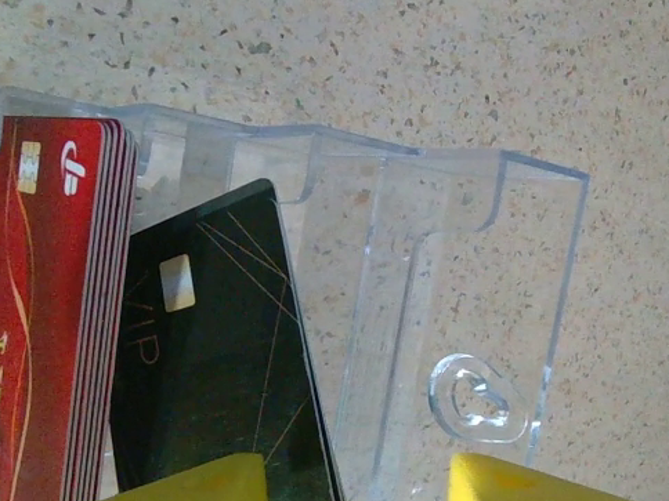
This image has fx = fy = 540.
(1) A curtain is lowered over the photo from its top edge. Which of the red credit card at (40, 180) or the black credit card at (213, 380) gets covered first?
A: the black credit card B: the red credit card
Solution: B
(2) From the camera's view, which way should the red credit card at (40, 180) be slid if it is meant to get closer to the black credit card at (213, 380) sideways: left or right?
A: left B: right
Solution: B
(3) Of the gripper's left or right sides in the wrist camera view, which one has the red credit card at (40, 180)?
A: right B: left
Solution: B
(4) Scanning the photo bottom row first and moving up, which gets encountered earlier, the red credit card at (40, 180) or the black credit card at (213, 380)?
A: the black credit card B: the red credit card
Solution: A
